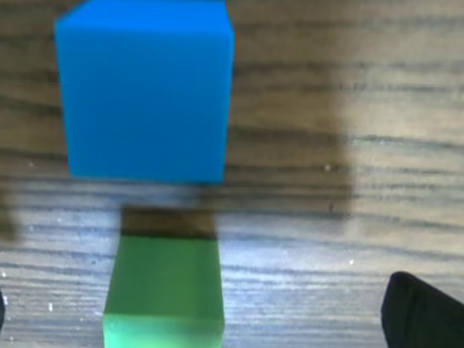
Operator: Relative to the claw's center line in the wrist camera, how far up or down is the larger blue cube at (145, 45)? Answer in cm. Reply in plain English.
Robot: Target offset 5.8 cm up.
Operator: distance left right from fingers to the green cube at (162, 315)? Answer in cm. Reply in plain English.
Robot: Approximately 0.6 cm to the left.
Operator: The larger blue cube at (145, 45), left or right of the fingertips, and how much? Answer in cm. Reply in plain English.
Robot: 0.7 cm to the left, more or less.
